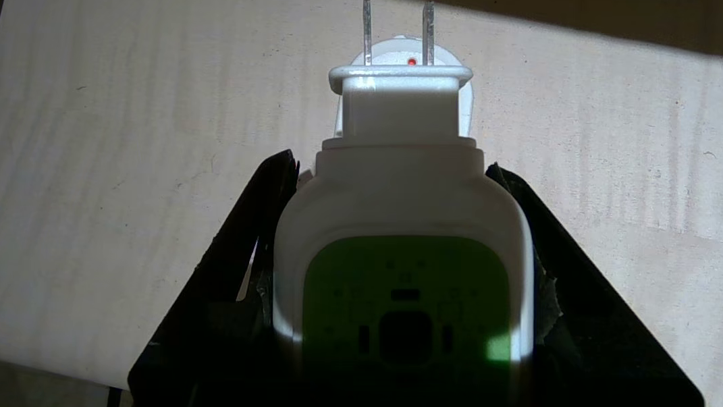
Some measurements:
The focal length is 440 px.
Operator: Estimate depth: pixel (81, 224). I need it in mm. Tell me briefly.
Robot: Pixel (81, 224) sits 206 mm from the camera.
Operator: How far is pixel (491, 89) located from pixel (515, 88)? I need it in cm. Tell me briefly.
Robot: As the crow flies, pixel (491, 89) to pixel (515, 88) is 1.1 cm.
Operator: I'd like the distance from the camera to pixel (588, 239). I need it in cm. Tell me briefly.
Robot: In camera coordinates, pixel (588, 239) has a depth of 19.8 cm.
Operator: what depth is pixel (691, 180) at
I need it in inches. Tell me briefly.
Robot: The range from the camera to pixel (691, 180) is 7.7 in.
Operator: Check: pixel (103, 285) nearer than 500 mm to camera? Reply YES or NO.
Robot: YES
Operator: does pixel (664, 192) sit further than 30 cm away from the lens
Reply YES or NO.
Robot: NO
